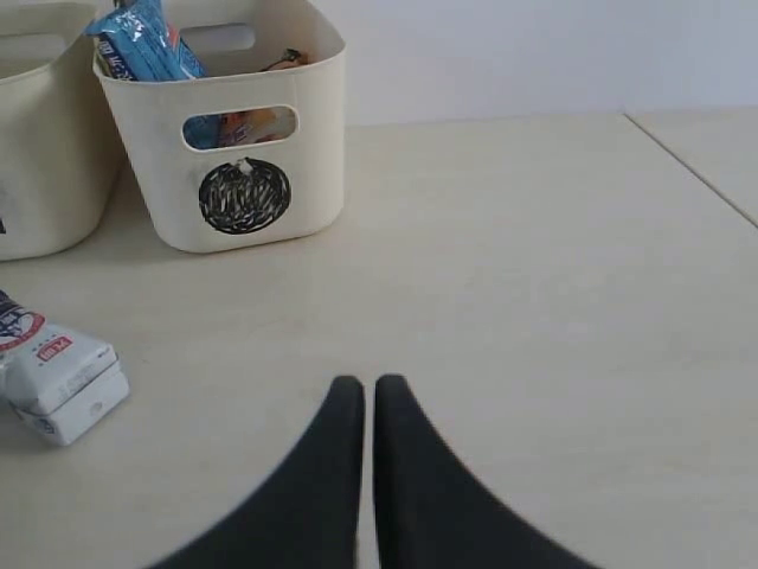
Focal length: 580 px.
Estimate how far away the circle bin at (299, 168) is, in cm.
40.4
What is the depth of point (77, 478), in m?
0.308
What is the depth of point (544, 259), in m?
0.456
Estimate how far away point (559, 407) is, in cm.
34.0
